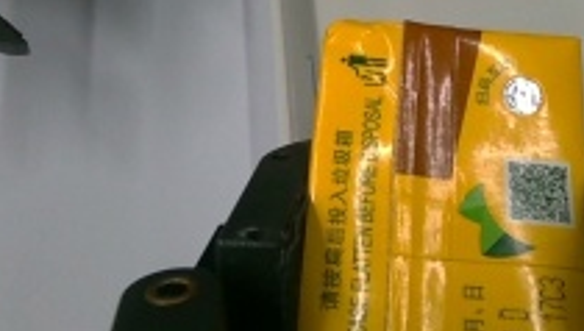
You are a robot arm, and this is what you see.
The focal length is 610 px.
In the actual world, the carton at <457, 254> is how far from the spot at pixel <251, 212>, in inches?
1.1 in.
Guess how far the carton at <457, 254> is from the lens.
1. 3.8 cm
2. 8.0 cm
2. 8.0 cm
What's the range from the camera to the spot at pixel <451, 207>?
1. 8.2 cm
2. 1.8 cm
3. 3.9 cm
1. 8.2 cm
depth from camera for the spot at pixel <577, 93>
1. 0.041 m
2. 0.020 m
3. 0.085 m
3. 0.085 m
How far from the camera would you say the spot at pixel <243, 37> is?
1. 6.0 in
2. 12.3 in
2. 12.3 in
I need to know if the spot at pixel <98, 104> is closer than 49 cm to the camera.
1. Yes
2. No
1. Yes
